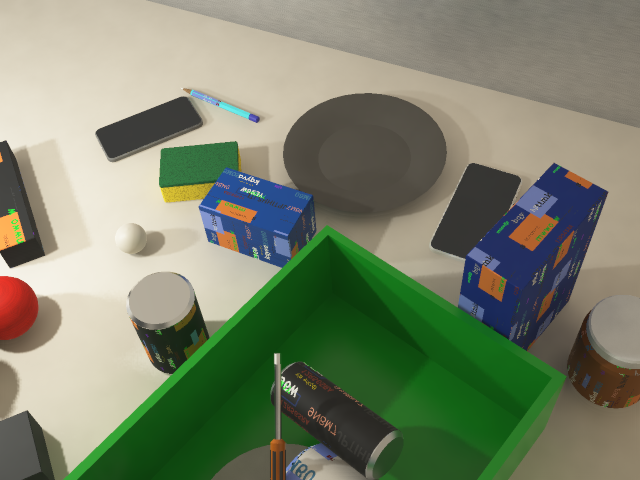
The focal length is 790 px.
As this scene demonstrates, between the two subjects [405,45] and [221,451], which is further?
[405,45]

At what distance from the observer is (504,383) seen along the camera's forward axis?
2.698 ft

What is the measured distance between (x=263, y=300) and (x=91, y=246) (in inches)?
12.58

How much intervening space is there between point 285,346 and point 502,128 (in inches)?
18.02

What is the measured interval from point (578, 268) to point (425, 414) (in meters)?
0.235

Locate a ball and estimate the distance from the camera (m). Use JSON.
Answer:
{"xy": [130, 238], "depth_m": 0.991}

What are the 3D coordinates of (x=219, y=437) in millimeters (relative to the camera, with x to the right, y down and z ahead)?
(-110, 216, 859)

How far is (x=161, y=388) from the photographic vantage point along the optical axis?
2.520 ft

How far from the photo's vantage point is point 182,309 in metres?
0.834

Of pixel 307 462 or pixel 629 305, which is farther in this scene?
pixel 629 305

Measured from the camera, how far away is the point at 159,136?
113.6 centimetres

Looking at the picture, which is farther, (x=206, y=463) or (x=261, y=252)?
(x=261, y=252)

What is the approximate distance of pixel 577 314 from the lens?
930 millimetres

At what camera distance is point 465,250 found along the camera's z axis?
98.5cm

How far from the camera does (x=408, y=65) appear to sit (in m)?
1.203

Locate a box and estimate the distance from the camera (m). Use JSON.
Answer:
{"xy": [258, 217], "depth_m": 0.951}

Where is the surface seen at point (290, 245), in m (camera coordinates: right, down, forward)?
(-0.036, 0.007, 0.950)

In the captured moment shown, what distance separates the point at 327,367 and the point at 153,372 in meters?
0.203

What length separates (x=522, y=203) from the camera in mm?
777
